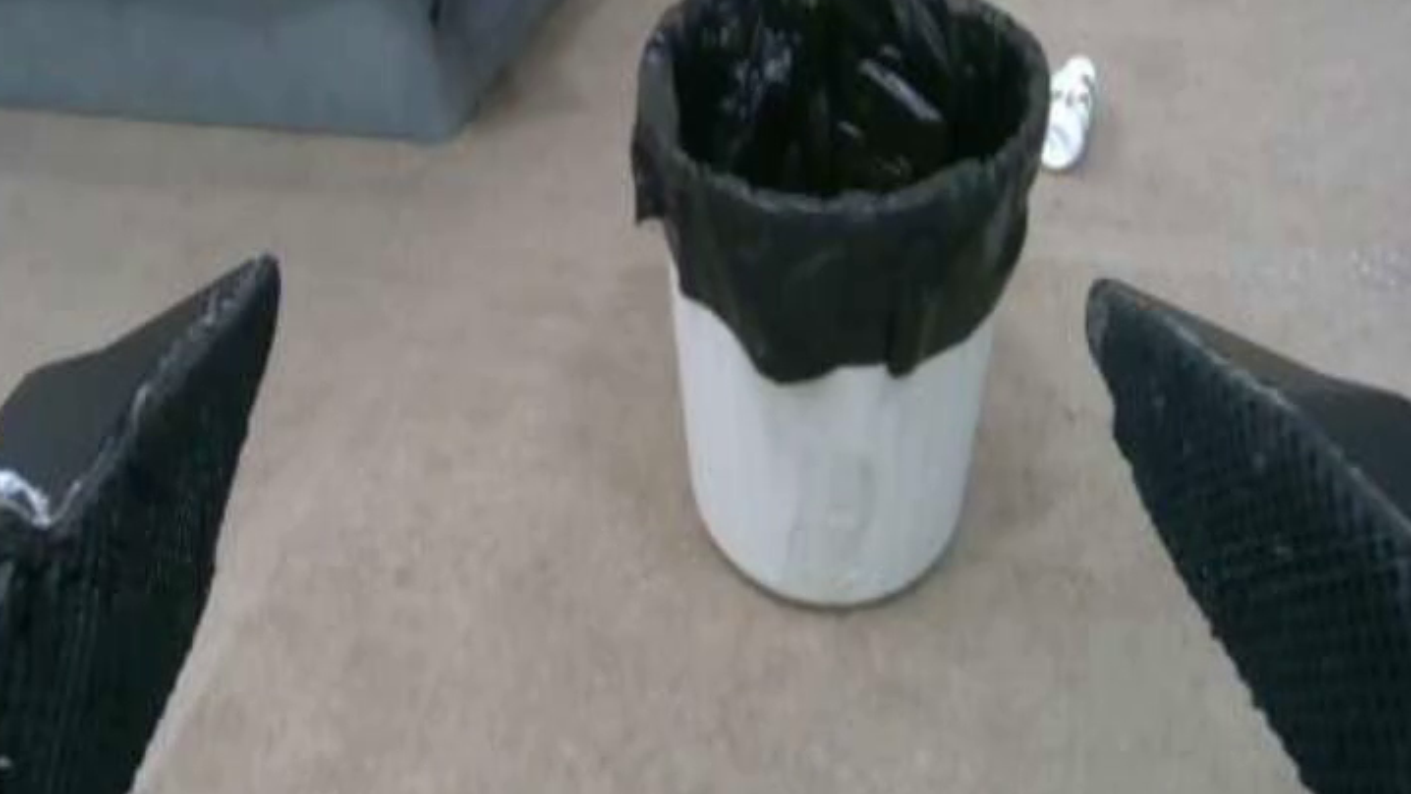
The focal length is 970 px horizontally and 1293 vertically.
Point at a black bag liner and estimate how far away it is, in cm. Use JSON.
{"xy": [842, 122], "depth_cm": 70.7}
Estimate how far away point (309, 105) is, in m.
1.187
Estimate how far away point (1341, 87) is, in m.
1.013
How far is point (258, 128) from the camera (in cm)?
123.0
